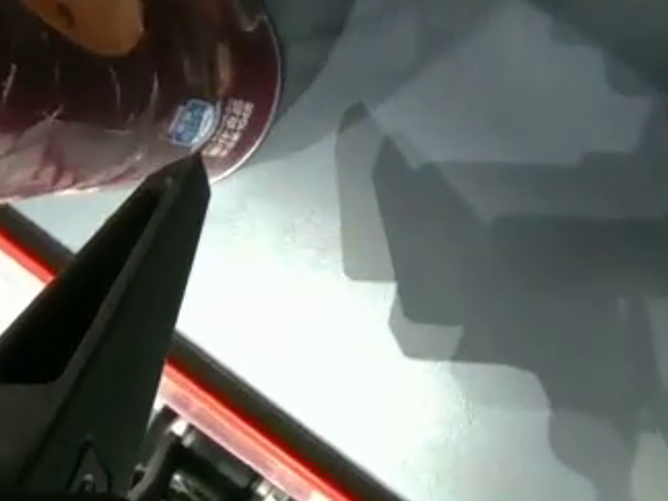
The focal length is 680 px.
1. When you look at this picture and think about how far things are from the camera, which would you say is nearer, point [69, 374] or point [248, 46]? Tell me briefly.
Between point [69, 374] and point [248, 46], the lens is nearest to point [69, 374].
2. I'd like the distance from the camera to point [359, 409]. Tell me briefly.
The distance between the lens and point [359, 409] is 20.3 cm.
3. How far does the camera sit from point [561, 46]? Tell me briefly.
Point [561, 46] is at a depth of 19.0 cm.
